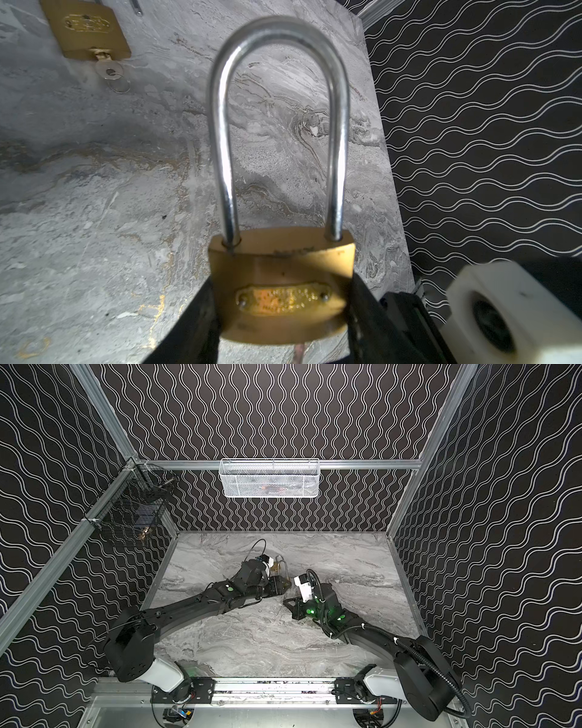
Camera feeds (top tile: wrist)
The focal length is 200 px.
Question: Which object has the greater depth, the brass padlock at [280, 292] or the spot at [443, 201]?
Answer: That would be the spot at [443, 201].

Question: Which sits closer to the camera, the spot at [87, 32] or the spot at [284, 161], in this frame?
Answer: I'd say the spot at [87, 32].

Question: Say whether the spot at [87, 63] is located less than 400 mm from the camera that shot this. Write 1 for yes and 0 for no.
Answer: 1

Question: Which is nearest the camera out of the spot at [55, 106] and the spot at [222, 110]?
Answer: Looks like the spot at [222, 110].

Question: Can you tell how far the spot at [121, 182] is from the camera in mm?
Answer: It's about 185 mm away.

